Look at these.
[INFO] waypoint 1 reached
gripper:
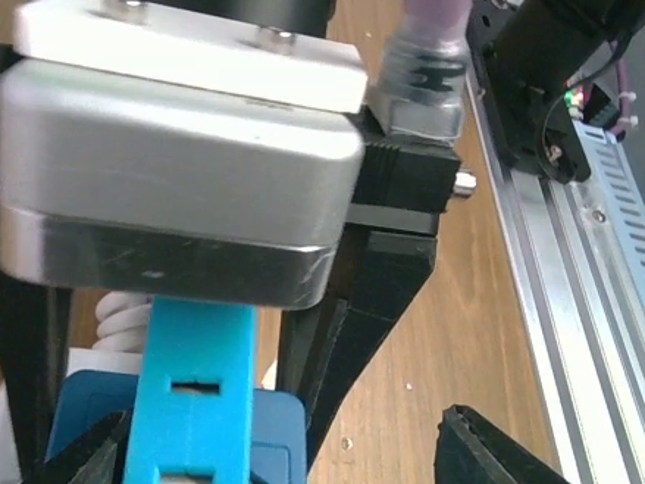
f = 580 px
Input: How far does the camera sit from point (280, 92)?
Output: ~68 mm.
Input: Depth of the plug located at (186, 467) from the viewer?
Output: ~78 mm.
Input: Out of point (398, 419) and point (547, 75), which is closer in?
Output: Point (398, 419).
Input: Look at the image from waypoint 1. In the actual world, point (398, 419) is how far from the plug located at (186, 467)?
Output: ~192 mm.
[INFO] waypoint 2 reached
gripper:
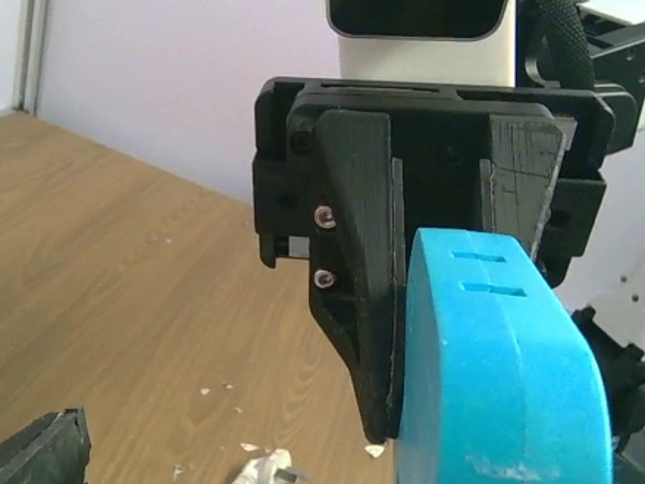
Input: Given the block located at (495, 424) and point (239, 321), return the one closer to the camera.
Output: The block located at (495, 424).
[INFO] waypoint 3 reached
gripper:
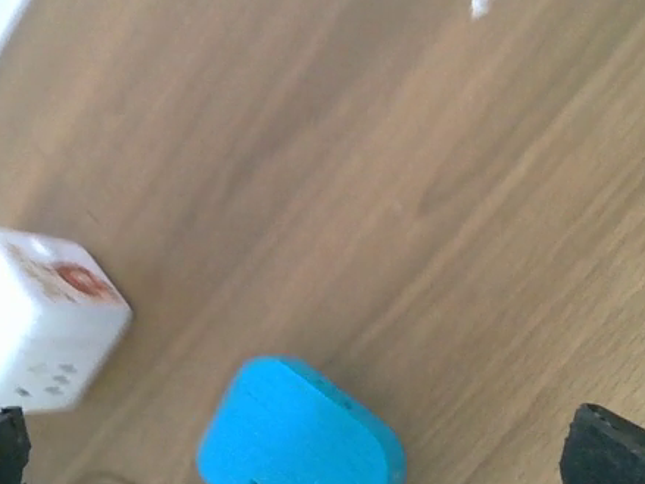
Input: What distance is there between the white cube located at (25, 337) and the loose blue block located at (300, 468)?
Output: ~114 mm.
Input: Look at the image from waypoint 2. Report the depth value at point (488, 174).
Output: ~136 mm.
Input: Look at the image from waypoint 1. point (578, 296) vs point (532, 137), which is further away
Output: Point (532, 137).
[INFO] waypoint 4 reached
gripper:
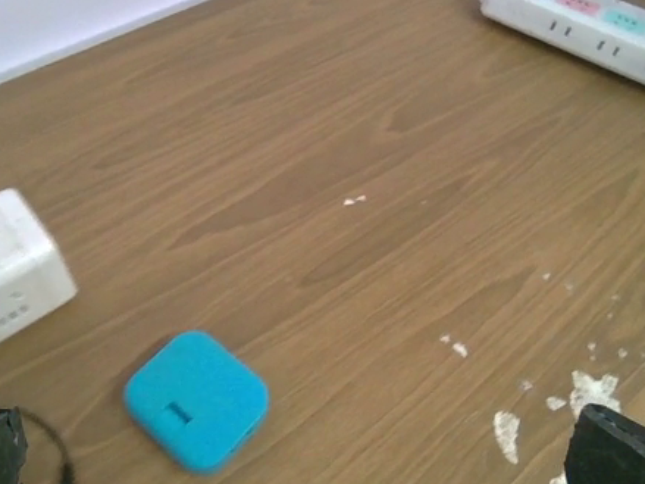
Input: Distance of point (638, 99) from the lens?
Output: ~498 mm.
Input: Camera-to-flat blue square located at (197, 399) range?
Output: ~293 mm.
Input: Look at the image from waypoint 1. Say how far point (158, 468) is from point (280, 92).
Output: ~53 mm.
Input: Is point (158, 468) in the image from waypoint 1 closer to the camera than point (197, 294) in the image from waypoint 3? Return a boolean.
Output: True
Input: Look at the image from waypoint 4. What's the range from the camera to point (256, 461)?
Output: ~295 mm.
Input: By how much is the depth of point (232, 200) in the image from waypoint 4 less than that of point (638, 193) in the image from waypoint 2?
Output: 357 mm.
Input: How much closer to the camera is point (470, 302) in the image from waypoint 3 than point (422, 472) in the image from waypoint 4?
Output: 112 mm.
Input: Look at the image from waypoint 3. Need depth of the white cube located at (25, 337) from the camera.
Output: ~211 mm.
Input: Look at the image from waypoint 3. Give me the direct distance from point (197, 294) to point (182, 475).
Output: ~73 mm.
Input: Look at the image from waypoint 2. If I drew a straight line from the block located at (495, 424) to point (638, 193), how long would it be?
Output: ~795 mm.
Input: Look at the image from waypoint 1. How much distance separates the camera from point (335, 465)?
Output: ~234 mm.
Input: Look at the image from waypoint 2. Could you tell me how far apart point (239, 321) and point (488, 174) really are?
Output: ~457 mm.
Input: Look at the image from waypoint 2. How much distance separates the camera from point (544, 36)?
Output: ~232 mm.
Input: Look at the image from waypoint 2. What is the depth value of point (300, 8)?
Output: ~719 mm.
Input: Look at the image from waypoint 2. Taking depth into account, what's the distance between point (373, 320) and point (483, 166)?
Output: ~48 mm.
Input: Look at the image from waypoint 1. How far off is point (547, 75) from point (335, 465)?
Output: ~316 mm.
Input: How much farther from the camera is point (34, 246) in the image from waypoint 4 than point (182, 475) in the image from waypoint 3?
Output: 63 mm.
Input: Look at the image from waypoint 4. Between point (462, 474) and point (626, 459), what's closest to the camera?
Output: Point (626, 459).
